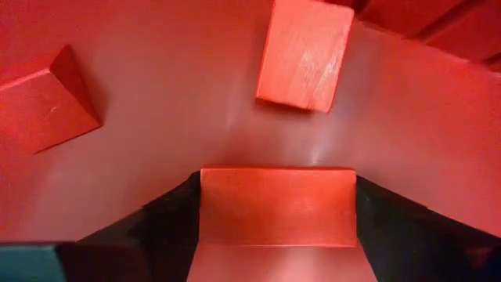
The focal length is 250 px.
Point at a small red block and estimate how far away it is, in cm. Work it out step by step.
Location: (270, 207)
Edge pixels: (200, 206), (355, 207)
Size in the image = sqrt((355 - 200)^2 + (207 - 206)^2) = 155 px
Physical size: about 5.9 cm
Depth = focal length * physical size / size in the image = 250 * 5.9 / 155 = 9.5 cm
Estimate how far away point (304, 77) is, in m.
0.09
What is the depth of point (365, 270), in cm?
10.9
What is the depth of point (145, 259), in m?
0.06
